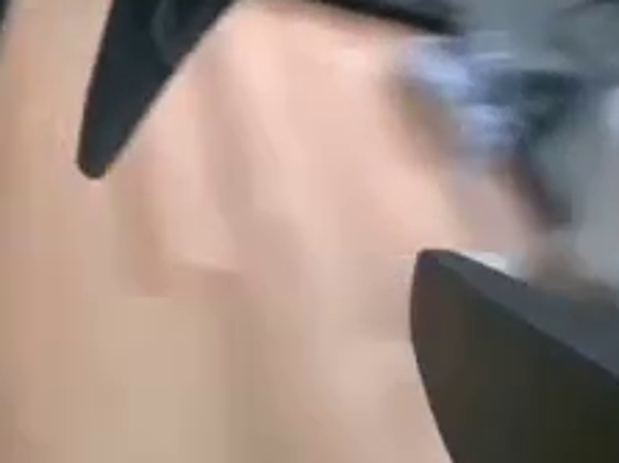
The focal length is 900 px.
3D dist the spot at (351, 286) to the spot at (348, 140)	0.138 m
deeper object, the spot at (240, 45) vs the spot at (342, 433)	the spot at (240, 45)
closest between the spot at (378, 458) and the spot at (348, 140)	the spot at (378, 458)
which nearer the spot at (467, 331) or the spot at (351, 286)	the spot at (467, 331)
